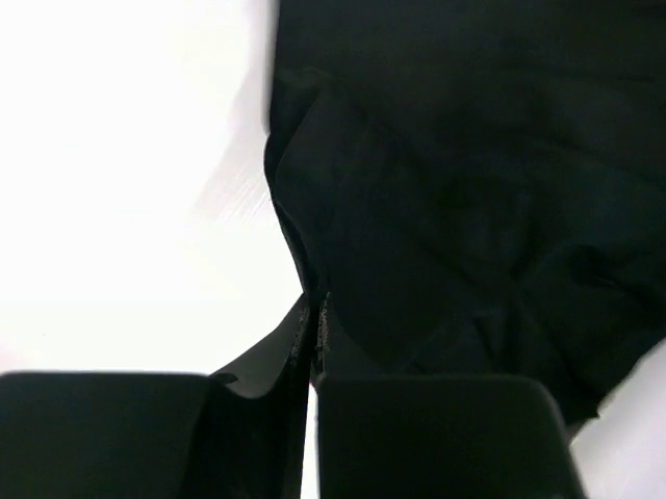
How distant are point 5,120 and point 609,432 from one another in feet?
1.923

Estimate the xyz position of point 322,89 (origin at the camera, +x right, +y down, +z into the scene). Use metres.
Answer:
(-0.009, -0.128, 0.319)

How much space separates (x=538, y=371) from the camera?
32.1 centimetres

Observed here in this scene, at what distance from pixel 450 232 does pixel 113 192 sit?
288 mm

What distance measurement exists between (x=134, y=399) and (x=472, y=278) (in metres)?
0.315

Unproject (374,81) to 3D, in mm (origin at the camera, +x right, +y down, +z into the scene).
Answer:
(32, -134, 319)

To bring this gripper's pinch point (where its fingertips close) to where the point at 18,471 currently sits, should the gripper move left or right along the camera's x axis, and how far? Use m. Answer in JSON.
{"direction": "left", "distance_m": 0.017}

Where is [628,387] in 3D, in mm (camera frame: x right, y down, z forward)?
(242, 110, 331)

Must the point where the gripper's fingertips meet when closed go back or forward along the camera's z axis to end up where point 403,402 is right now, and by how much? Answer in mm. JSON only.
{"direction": "back", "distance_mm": 117}

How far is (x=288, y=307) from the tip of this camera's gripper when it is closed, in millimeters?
205

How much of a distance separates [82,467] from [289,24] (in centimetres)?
35.2

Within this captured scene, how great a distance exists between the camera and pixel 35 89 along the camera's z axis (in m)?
0.355

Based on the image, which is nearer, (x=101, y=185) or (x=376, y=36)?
(x=376, y=36)

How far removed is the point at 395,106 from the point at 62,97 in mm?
288

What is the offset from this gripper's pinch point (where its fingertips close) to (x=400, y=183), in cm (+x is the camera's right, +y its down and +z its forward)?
(5.9, -7.2, 17.3)

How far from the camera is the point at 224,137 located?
1.128 ft

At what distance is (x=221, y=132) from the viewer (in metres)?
0.344

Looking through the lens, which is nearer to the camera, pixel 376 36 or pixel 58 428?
pixel 58 428

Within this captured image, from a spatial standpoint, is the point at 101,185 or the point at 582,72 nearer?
the point at 582,72

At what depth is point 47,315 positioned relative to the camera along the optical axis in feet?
1.215

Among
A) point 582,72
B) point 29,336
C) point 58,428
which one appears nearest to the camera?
point 58,428

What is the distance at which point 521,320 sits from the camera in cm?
32.2

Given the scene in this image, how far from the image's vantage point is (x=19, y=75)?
0.355 m

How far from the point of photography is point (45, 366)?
37.5 centimetres

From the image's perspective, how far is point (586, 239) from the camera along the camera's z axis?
31.3 centimetres

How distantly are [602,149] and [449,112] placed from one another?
120 millimetres

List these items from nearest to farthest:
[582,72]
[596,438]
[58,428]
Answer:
[58,428]
[582,72]
[596,438]
